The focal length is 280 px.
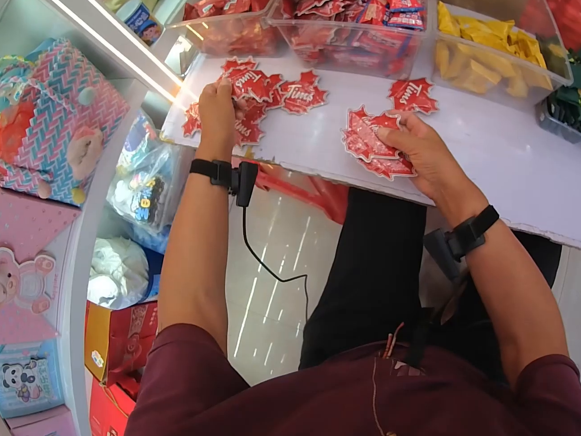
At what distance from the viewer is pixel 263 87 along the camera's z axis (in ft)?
1.471

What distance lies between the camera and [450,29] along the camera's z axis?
313 millimetres

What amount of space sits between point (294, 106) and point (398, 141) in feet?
0.720

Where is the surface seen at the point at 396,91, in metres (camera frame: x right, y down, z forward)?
(0.185, -0.221, 0.422)

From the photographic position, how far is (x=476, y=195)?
0.279m

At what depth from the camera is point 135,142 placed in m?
0.586

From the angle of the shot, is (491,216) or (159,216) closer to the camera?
(491,216)

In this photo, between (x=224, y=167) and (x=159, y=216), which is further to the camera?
(x=159, y=216)

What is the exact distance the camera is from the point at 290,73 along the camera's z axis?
0.485 m

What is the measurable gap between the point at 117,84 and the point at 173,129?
0.545ft

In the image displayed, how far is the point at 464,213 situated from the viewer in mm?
280

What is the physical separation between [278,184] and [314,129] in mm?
351

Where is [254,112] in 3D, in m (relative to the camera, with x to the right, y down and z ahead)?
(-0.070, -0.194, 0.485)

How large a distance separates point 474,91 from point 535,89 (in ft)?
0.405

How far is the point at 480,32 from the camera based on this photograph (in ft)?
1.016

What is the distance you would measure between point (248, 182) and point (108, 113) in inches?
11.73

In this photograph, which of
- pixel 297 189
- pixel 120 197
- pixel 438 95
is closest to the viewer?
pixel 438 95

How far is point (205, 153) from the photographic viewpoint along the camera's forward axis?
1.229 ft

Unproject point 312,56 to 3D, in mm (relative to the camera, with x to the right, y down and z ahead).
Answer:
(37, -284, 427)

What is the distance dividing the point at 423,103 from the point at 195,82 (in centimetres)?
49.2

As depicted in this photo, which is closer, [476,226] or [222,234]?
[476,226]

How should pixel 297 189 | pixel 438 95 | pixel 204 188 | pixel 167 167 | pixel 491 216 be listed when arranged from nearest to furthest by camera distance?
pixel 491 216
pixel 204 188
pixel 438 95
pixel 167 167
pixel 297 189

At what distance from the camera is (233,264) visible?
1.232 meters
